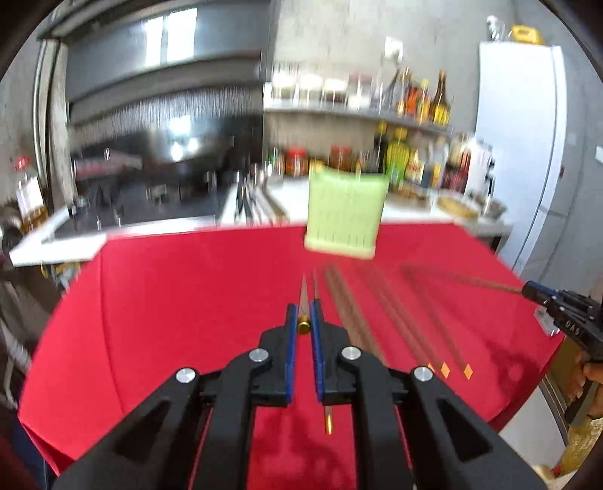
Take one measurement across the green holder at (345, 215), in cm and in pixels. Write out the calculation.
Actual size ≈ 13.6 cm
Opposite edges: (308, 207), (382, 217)
Size in the image = √((382 − 308)² + (217 − 207)²) = 75 px
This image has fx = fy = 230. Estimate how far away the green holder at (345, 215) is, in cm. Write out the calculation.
Depth = focal length × actual size ÷ size in the image = 230 × 13.6 ÷ 75 = 41.7 cm
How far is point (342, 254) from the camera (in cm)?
43.1
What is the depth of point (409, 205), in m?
0.666
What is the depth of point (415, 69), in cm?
68.6
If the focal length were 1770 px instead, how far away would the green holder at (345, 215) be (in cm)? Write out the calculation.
Depth = focal length × actual size ÷ size in the image = 1770 × 13.6 ÷ 75 = 321.0 cm
